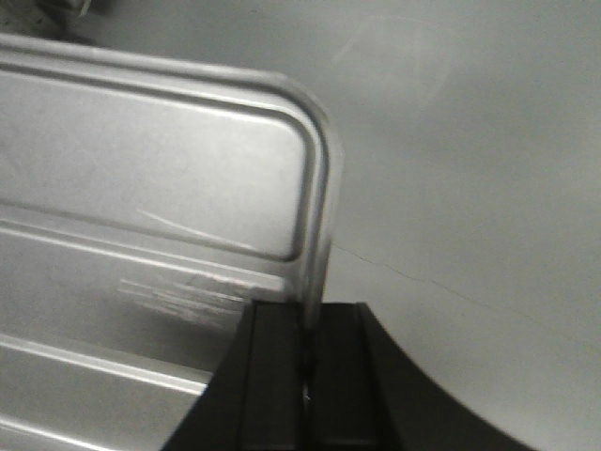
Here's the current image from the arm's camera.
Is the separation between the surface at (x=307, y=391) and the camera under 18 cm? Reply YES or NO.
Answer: YES.
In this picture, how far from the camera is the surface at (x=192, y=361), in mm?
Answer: It's 140 mm away.
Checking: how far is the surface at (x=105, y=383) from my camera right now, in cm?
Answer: Around 14.7 cm.
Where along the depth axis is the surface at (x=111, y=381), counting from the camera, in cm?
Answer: 14.6 cm.
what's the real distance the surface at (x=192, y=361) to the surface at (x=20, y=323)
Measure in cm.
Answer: That's roughly 5.6 cm.
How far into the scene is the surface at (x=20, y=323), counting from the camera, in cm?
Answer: Somewhere near 14.5 cm.
